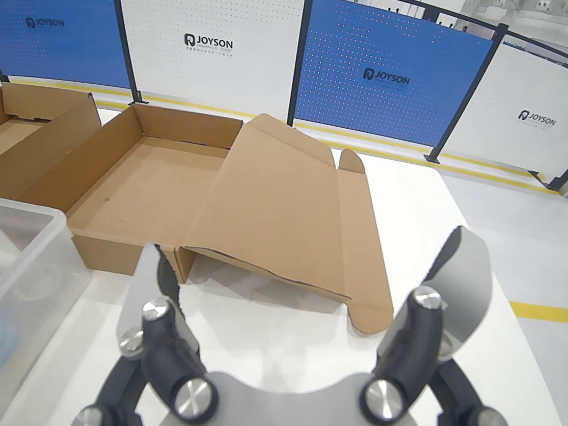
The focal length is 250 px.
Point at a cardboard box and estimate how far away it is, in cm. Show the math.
Pixel: (272, 207)
Edge pixels: (57, 162), (377, 238)
Apparent size = √((377 - 57)² + (238 - 162)²) = 329 px
True size ≈ 48.0 cm
Distance = focal length × true size / apparent size = 250 × 48.0 / 329 = 36.5 cm
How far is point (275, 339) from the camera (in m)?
0.273
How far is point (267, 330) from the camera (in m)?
0.279
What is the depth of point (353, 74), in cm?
205.5
